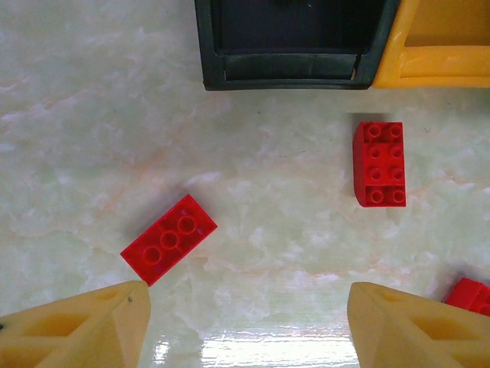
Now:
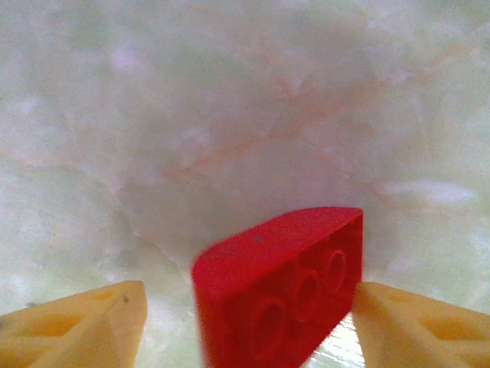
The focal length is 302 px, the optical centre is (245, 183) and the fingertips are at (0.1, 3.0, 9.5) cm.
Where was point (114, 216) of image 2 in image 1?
[79, 243]
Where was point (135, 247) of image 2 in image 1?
[93, 253]
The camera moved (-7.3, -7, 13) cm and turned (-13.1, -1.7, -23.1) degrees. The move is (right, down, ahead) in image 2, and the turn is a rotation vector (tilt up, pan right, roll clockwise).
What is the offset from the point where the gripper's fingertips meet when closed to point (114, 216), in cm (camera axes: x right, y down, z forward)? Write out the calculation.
Match in image 1: (79, 243)
Lens distortion: small
Without the rotation = (79, 243) rotated by (13.1, 1.7, 23.1) degrees = (93, 107)
Parallax in y = 107 - 216 = -109 px
Pixels from centre = 107 - 183 = -76 px
Depth = (focal length · move down - pixels from centre · move ahead) / parallax = (302 · (-7) - (-76) · 13) / (-109) = (-2114 - (-988)) / (-109) = -1126 / (-109) = 10.3 cm
Right of the camera = (x - centre x) · depth / focal length = (114 - 245) · 10.3 / 302 = -4.5 cm
Down from the camera = (y - centre y) · depth / focal length = (216 - 183) · 10.3 / 302 = 1.1 cm
Offset = (right, down, depth) - fingertips = (-4.5, 1.1, 10.3) - (0.1, 3.0, 9.5) = (-4.6, -1.9, 0.8) cm
Between the fingers? maybe
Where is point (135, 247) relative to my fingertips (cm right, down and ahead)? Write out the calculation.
Match in image 1: (93, 253)
Lens distortion: small
Without the rotation = (93, 253) rotated by (13.1, 1.7, 23.1) degrees = (103, 122)
Parallax in y = 122 - 247 = -125 px
Pixels from centre = 122 - 183 = -61 px
Depth = (focal length · move down - pixels from centre · move ahead) / parallax = (302 · (-7) - (-61) · 13) / (-125) = (-2114 - (-793)) / (-125) = -1321 / (-125) = 10.6 cm
Right of the camera = (x - centre x) · depth / focal length = (135 - 245) · 10.6 / 302 = -3.9 cm
Down from the camera = (y - centre y) · depth / focal length = (247 - 183) · 10.6 / 302 = 2.2 cm
Offset = (right, down, depth) - fingertips = (-3.9, 2.2, 10.6) - (0.1, 3.0, 9.5) = (-4.0, -0.8, 1.1) cm
Between the fingers? maybe
